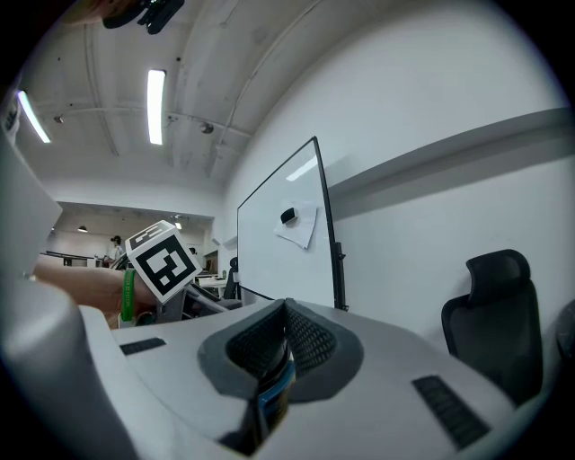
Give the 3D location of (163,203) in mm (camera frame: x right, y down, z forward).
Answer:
(-2548, -594, 2176)

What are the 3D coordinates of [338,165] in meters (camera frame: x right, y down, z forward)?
(0.282, -0.369, 0.681)

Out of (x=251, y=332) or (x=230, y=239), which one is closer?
(x=251, y=332)

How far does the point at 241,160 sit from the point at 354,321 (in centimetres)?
266.6

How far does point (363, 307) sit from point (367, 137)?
2.983ft

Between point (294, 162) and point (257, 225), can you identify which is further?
point (257, 225)

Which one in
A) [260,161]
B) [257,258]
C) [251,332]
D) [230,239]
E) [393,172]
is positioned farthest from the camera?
[230,239]

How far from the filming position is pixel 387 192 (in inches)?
23.57

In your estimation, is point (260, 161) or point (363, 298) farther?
point (260, 161)

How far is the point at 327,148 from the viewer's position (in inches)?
29.35

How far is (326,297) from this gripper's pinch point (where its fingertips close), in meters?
0.497

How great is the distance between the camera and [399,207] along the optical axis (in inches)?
21.74

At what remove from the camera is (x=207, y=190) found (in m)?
2.802

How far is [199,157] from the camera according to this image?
7.684ft

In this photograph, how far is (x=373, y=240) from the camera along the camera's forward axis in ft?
2.139

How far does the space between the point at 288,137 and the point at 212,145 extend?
6.164ft

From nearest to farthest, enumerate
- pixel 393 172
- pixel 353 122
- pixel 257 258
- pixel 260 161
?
1. pixel 393 172
2. pixel 353 122
3. pixel 257 258
4. pixel 260 161

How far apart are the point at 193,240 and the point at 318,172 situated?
14.637 feet

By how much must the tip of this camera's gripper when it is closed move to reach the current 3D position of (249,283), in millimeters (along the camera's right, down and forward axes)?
(-331, 402, 1035)

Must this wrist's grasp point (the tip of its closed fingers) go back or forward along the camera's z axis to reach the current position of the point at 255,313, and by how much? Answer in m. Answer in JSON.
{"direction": "back", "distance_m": 0.024}

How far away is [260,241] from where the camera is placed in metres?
1.008

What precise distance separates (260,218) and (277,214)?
0.226 metres

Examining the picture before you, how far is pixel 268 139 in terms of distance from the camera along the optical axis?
1439 millimetres

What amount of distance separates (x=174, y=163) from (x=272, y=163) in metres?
2.660

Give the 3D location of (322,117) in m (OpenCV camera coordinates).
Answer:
(0.255, -0.824, 0.782)

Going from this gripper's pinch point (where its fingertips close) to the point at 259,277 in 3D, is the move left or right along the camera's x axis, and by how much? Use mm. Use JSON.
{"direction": "left", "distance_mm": 207}

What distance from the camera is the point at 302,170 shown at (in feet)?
2.250
